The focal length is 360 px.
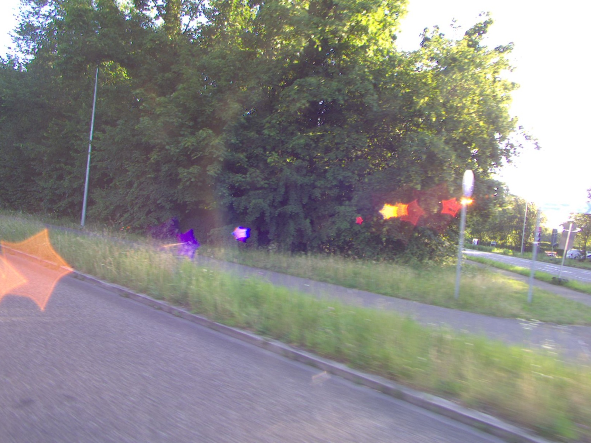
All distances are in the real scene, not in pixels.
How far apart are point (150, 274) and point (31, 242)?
5.17 meters

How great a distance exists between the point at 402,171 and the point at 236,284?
347 inches

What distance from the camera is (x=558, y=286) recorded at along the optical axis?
1682cm

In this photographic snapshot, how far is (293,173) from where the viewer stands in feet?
46.9

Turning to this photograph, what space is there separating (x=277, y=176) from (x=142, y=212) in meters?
6.33

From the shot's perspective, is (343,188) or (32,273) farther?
(343,188)

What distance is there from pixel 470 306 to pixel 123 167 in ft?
50.8

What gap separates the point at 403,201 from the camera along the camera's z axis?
535 inches

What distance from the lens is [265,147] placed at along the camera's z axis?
15.4 m

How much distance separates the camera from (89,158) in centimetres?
1828

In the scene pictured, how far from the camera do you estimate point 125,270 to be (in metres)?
7.16

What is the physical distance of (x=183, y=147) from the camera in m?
14.2

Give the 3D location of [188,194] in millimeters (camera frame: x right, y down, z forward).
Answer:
(-4593, -1107, 15776)

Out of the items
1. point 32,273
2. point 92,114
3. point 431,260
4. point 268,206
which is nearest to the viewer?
point 32,273

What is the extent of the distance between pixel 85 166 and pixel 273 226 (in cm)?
1202

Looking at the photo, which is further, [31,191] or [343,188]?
[31,191]

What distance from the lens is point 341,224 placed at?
541 inches

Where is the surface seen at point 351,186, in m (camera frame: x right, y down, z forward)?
(2.43, -1.46, 15.79)

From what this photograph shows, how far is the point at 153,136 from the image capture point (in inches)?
557

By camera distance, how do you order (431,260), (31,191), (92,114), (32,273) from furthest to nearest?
1. (31,191)
2. (92,114)
3. (431,260)
4. (32,273)

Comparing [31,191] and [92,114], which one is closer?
[92,114]

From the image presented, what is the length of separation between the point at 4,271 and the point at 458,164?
1305 centimetres

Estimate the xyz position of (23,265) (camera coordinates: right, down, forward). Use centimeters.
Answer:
(-614, 97, 829)
